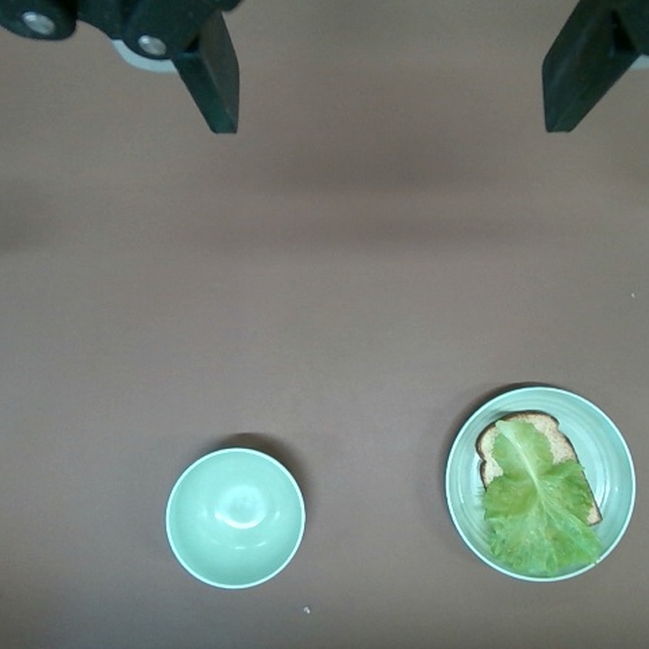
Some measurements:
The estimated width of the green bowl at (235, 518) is 135 mm.
